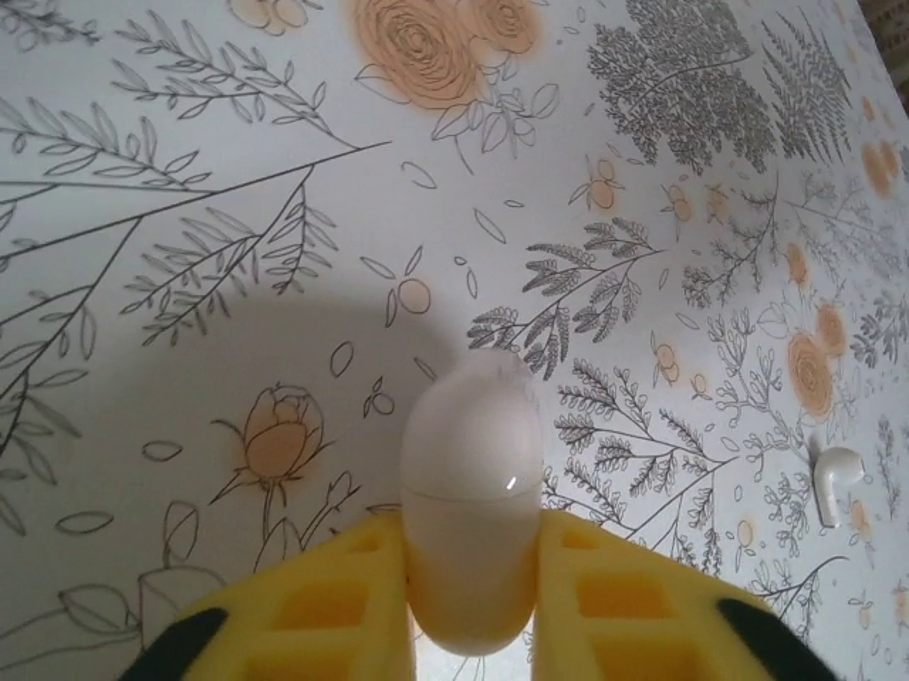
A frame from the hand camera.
In the real world, how wide is the case at pixel (472,454)? Use centimetres. Answer: 2.0 cm.
